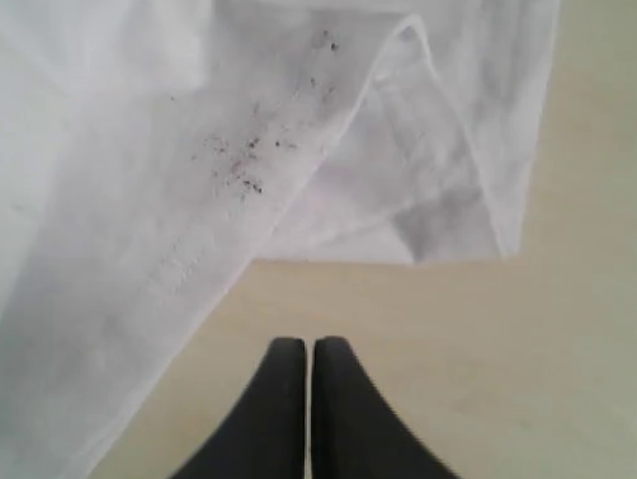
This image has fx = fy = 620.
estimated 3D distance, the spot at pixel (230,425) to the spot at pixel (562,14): 7.0 in.
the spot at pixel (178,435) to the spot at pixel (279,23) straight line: 5.0 in.
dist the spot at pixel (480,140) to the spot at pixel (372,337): 2.7 in.
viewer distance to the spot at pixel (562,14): 8.0 in.
